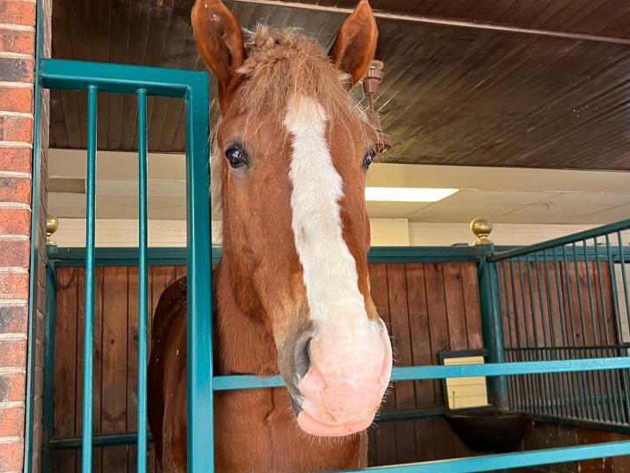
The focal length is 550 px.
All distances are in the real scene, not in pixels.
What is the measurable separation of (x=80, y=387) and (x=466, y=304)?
2.27 metres

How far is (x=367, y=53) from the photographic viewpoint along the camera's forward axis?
1345 mm

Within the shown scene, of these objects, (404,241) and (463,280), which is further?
(404,241)

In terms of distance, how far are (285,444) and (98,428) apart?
6.29 feet

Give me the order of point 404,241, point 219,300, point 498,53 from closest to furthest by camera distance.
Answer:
point 219,300 < point 498,53 < point 404,241

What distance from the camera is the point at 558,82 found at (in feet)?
13.6

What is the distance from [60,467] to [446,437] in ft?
6.92

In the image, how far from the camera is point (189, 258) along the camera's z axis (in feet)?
3.80

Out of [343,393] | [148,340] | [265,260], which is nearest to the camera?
[343,393]

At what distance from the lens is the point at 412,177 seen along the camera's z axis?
20.3 ft

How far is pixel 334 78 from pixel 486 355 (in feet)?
8.59

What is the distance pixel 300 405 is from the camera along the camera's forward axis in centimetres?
88

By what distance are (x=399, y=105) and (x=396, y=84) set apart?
418mm

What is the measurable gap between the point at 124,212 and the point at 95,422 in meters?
4.74

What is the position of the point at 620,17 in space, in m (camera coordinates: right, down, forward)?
(1.80, -1.28, 3.18)

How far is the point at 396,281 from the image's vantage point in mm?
3413

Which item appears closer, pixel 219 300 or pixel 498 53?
pixel 219 300

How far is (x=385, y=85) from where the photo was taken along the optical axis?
408cm

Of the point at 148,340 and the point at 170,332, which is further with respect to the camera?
the point at 148,340

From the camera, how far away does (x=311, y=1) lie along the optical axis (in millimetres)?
2909

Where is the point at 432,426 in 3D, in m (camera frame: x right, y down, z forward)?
(0.71, 1.14, 3.29)

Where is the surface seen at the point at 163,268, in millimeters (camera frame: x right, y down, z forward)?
(-857, 178, 3132)

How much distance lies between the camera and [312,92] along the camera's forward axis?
3.65ft
